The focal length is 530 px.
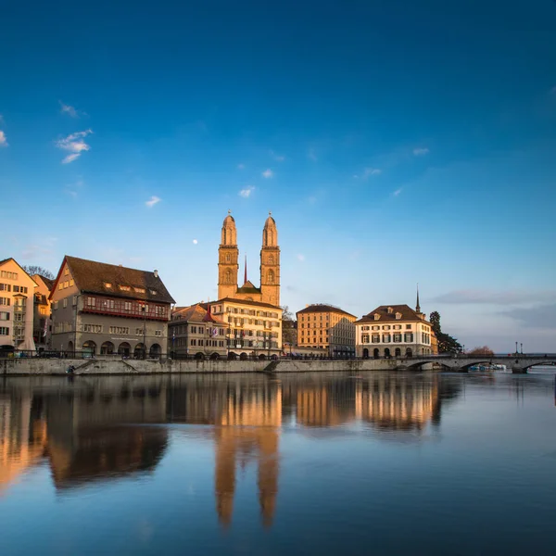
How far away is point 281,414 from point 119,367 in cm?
4266

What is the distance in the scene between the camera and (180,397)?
115ft

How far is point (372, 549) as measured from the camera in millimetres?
8742

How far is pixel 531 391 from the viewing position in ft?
151

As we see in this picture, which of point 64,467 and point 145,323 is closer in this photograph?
point 64,467

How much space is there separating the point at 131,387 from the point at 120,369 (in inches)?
849

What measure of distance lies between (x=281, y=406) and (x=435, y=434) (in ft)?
37.3

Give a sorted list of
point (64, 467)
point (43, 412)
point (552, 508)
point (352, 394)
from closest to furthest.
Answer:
point (552, 508) < point (64, 467) < point (43, 412) < point (352, 394)

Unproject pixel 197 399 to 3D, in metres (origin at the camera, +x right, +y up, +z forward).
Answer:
(-5.00, -7.60, 33.06)

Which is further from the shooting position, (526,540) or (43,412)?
(43,412)

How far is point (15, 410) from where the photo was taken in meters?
24.9

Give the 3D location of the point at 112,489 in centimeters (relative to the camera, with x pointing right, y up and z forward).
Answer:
(-363, -465, 1165)

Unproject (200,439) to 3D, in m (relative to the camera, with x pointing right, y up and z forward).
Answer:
(-2.62, -5.48, 17.97)

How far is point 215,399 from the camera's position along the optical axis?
3303 centimetres

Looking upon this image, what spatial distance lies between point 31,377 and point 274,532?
4977cm

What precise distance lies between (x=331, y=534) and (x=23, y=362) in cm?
5260

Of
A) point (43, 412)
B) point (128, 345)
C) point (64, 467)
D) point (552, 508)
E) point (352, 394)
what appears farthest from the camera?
point (128, 345)

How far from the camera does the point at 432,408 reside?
98.0 ft

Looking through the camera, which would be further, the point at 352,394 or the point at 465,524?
the point at 352,394

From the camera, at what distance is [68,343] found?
71.1m

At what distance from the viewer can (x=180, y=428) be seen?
803 inches

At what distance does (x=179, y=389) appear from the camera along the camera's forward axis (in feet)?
138

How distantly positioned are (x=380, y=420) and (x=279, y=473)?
441 inches
